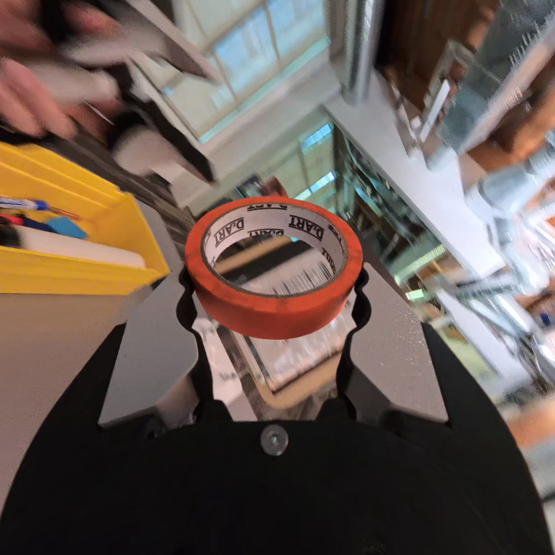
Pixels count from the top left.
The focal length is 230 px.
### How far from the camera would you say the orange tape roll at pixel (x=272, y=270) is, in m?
0.544

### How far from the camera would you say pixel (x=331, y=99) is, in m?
3.104

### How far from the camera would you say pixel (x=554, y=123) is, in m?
2.010

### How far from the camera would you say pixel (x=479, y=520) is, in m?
0.041

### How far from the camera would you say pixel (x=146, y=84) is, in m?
2.345

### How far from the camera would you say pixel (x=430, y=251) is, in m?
3.819

